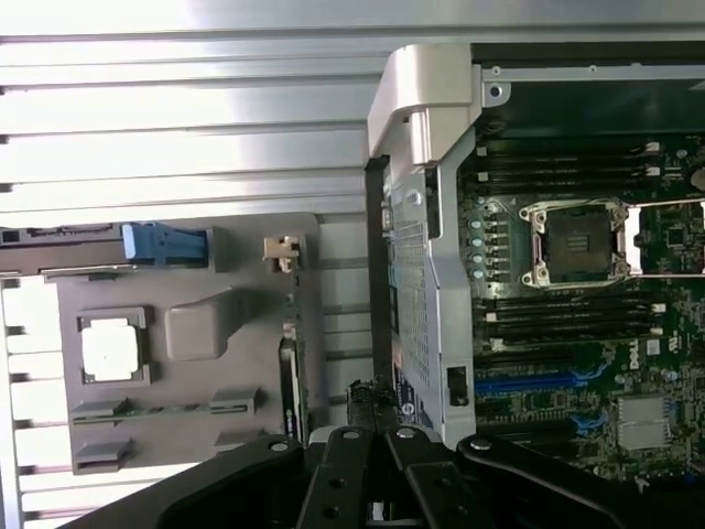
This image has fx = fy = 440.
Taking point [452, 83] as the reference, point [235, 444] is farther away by 14 cm.
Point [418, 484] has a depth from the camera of 8 cm.
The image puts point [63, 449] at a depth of 37 cm.
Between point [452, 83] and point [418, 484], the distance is 18 cm.
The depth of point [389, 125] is 24 cm.
